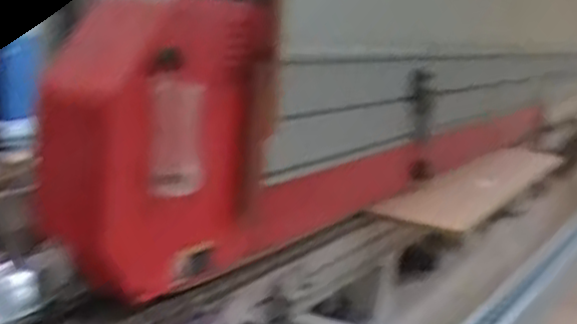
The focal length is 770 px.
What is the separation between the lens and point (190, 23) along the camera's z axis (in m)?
1.08

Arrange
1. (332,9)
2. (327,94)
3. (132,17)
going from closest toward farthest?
(132,17), (332,9), (327,94)

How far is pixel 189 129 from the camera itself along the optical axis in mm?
964

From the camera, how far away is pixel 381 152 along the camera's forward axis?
6.186 ft

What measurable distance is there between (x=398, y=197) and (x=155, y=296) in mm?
1087

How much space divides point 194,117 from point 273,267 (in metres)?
0.39

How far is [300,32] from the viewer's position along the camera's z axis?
1695mm

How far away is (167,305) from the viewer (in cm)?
106.0

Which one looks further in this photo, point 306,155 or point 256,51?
point 306,155

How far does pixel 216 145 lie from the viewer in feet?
3.61

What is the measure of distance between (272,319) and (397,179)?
72.0cm

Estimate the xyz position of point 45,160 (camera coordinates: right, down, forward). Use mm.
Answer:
(-306, -1, 986)

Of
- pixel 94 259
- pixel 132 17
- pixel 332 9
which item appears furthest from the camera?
pixel 332 9

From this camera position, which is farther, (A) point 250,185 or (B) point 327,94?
(B) point 327,94

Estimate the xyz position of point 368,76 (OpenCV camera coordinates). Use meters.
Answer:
(0.176, -0.187, 1.692)

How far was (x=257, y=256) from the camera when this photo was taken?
1208 millimetres

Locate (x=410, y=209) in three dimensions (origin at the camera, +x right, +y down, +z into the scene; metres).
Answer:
(0.330, 0.127, 2.071)

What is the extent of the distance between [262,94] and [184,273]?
27.5cm

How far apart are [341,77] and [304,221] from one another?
55.5 cm

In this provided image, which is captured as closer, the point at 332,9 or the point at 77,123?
the point at 77,123

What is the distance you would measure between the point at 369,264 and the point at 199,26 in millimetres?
807

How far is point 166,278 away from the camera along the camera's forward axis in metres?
1.07

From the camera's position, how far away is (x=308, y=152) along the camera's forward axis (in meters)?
1.98
